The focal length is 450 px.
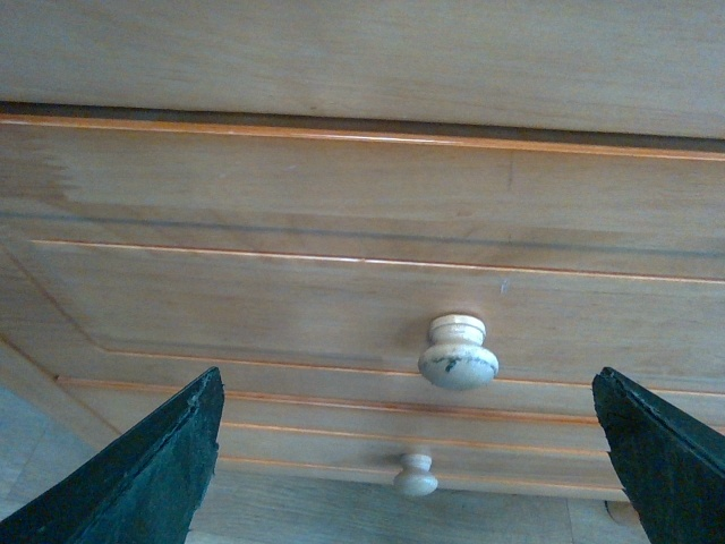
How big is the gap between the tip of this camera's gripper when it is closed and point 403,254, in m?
0.038

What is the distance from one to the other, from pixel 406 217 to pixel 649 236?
0.202 feet

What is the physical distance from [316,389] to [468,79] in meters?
0.151

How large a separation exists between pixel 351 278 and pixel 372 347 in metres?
0.041

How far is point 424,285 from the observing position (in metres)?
0.135

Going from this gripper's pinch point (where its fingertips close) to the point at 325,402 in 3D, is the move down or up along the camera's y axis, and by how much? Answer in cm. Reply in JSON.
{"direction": "down", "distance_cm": 3.7}

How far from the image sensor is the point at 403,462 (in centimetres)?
26.7

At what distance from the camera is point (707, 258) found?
0.385 feet

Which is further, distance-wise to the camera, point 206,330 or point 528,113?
point 206,330

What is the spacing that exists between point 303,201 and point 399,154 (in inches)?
1.08

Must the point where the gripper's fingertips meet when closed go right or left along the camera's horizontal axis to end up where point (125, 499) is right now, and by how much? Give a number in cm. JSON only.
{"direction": "left", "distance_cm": 4.4}

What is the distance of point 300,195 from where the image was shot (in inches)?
4.37

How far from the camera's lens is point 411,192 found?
10.7 centimetres

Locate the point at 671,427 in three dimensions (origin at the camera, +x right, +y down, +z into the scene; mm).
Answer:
(52, 26, 76)

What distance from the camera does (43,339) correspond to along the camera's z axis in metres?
0.184

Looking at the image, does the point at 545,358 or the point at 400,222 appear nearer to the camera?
the point at 400,222

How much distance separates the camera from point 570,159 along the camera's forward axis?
0.097 m

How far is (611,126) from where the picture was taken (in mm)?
90

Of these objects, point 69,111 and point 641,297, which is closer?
point 69,111

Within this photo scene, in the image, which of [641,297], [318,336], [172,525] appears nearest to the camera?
[172,525]

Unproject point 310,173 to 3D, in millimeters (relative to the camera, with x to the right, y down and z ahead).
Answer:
(-12, -24, 105)

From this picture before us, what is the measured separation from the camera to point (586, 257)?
121 mm

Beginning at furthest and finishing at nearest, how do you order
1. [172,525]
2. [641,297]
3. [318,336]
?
[318,336], [641,297], [172,525]

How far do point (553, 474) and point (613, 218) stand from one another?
23.0 cm

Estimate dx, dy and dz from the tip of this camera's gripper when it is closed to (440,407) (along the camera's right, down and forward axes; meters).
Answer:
(0.027, 0.038, 0.108)

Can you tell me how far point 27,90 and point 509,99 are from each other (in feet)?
0.321

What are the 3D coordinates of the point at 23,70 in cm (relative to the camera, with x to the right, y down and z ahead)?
(-6.8, -4.1, 8.9)
